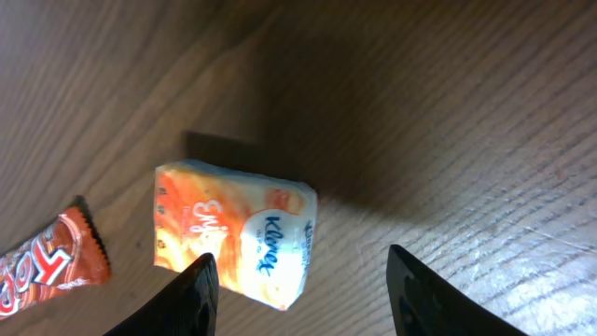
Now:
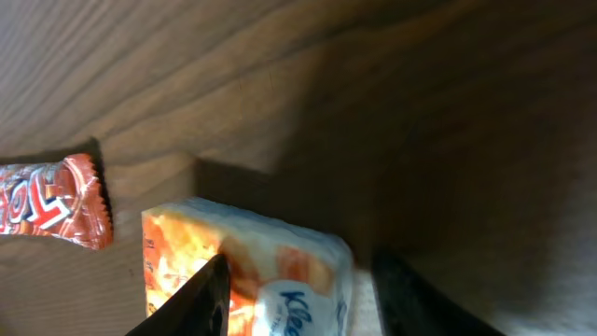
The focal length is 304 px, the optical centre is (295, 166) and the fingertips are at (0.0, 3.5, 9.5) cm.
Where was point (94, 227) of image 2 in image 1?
[93, 265]
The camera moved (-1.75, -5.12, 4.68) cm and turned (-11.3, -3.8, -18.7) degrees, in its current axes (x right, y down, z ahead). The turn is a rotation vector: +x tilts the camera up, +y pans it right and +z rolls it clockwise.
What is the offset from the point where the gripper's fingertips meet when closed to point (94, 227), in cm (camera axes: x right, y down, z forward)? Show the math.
Match in image 1: (93, 265)
Lens distortion: small
With the camera's turn undone = (93, 265) rotated by (11.3, 3.8, 18.7) degrees = (115, 139)
Disparity in y = 139 − 227 = -88 px
Pixels from centre = 139 − 166 = -27 px
Depth = (focal length × move down − pixels from centre × move ahead) / disparity = (304 × (-5.12) − (-27) × 4.68) / (-88) = (-1556.48 − (-126.36)) / (-88) = -1430.12 / (-88) = 16.3 cm
Right of the camera ≈ -11.0 cm
Down from the camera ≈ 3.3 cm
Offset = (right, down, depth) − fingertips = (-11.0, 3.3, 16.3) − (0.0, 3.5, 9.5) = (-11.0, -0.2, 6.8) cm
Is that point where the fingertips would close? no
